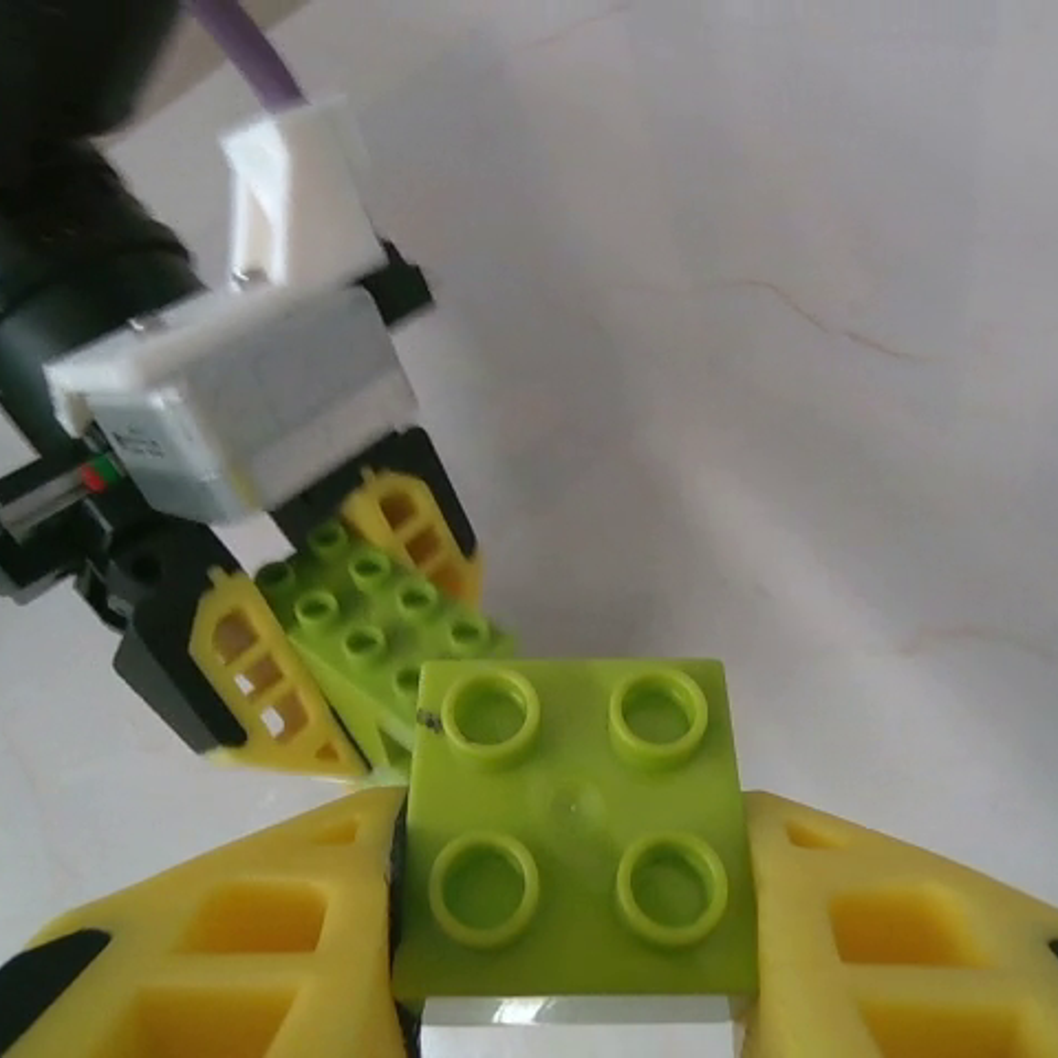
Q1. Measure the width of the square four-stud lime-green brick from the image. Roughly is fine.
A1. around 3 centimetres

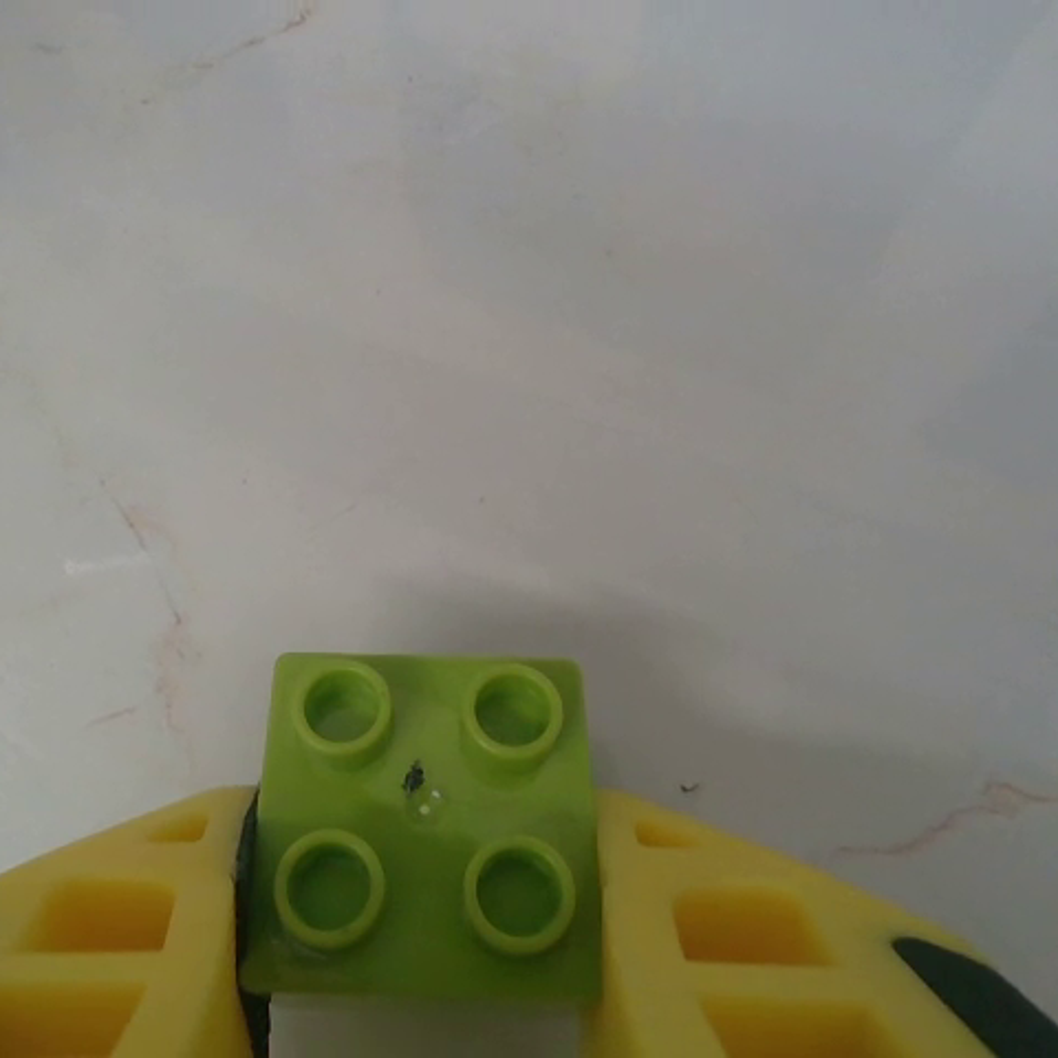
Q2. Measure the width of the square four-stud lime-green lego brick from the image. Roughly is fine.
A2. around 3 centimetres

